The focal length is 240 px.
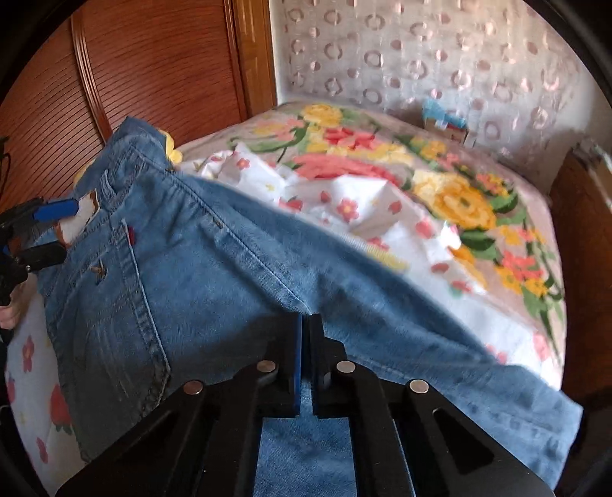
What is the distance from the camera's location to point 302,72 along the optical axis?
58.35 inches

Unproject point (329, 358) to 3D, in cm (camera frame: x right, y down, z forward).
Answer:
(1.0, 3.5, 8.4)

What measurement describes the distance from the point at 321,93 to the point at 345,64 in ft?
1.147

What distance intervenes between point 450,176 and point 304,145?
0.539 metres

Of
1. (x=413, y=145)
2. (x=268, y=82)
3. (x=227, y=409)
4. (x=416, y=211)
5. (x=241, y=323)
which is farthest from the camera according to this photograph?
(x=268, y=82)

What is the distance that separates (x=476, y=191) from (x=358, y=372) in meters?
0.876

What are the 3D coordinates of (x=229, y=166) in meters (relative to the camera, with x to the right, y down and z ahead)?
(-0.173, -0.224, 0.510)

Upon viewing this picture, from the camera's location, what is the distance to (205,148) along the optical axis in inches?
27.81

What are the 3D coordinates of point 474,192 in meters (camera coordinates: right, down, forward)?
(0.594, -0.245, 0.653)

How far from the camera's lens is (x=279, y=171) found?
0.635 m

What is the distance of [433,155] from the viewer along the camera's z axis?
77.7 centimetres

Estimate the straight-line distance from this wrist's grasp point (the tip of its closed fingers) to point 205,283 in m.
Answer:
0.065

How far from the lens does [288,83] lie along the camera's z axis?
1.617 meters

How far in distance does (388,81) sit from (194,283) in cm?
180.8

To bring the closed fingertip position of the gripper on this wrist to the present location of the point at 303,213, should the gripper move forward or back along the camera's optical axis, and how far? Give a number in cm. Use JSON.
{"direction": "forward", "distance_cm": 41.6}

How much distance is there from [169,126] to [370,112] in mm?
915

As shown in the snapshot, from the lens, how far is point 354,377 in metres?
0.071

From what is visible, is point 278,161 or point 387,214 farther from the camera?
point 278,161

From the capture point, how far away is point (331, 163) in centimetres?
71.7

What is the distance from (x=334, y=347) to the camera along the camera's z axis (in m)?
0.091

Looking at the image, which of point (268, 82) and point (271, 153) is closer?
point (271, 153)

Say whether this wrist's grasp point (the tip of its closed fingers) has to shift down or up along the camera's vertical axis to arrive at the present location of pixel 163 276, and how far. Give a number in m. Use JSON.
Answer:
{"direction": "up", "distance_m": 0.028}

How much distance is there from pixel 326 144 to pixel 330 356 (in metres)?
0.859

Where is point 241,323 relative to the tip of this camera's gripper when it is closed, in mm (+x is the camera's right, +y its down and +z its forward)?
(-35, -3, -5)

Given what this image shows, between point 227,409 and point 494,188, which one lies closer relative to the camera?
point 227,409

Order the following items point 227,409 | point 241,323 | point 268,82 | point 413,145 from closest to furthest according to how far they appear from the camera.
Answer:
point 227,409
point 241,323
point 413,145
point 268,82

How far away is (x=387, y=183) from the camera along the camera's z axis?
525mm
